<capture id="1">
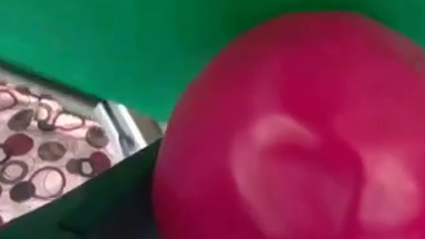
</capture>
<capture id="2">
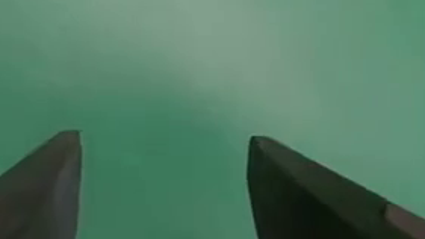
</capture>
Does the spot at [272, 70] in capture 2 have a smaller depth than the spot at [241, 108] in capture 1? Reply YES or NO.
NO
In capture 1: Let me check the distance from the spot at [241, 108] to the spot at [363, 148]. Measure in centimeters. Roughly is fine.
2
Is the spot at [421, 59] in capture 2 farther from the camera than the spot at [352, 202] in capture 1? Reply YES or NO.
YES
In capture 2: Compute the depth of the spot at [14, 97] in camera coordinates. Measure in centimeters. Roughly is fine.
25
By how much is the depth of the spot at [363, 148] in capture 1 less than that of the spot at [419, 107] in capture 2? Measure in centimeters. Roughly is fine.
22
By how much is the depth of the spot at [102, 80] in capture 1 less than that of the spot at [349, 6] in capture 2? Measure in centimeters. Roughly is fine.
15
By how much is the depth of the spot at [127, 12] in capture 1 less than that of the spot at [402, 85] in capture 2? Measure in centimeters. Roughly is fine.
18
